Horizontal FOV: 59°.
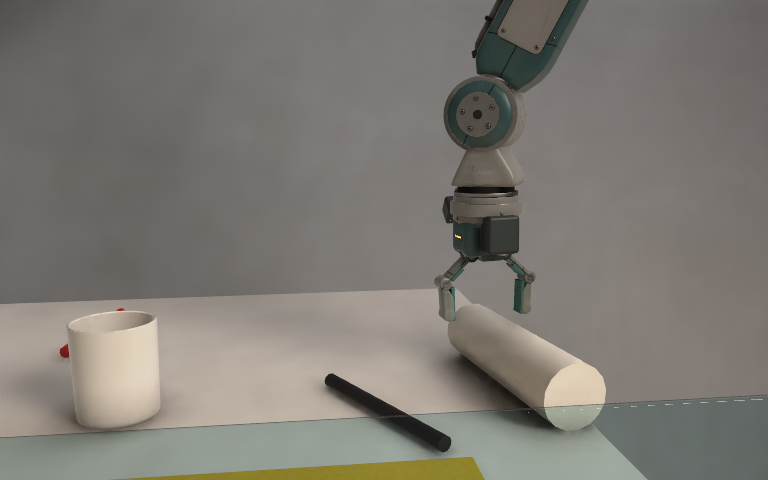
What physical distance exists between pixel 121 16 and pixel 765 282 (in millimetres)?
1707

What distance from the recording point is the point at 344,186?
1602 millimetres

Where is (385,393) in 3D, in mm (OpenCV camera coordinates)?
(1, 151, 666)

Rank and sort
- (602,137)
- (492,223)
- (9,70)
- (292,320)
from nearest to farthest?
(492,223) → (292,320) → (9,70) → (602,137)

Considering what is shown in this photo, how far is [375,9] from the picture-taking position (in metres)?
1.551

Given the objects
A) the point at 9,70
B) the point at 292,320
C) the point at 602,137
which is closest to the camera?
the point at 292,320

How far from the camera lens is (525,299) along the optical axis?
686 millimetres

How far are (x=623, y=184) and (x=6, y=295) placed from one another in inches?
58.72

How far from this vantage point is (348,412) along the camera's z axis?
2.037 ft

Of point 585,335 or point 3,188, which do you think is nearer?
point 3,188

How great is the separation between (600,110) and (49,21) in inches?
50.38

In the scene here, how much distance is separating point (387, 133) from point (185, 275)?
0.582m

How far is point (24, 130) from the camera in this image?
1.505 metres

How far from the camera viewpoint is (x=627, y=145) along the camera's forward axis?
1665 millimetres

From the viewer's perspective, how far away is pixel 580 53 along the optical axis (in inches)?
63.71

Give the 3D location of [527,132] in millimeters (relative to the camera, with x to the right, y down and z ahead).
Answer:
(347, -260, 1632)

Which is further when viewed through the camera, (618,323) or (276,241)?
(618,323)

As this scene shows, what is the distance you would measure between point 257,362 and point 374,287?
2.925 feet

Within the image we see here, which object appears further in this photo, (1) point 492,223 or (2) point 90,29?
(2) point 90,29

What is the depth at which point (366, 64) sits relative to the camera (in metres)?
1.567

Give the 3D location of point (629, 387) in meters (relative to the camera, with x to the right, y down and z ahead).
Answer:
(0.640, 0.384, 1.761)

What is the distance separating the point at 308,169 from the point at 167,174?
1.058 feet

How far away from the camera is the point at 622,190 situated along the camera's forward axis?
1.680 m
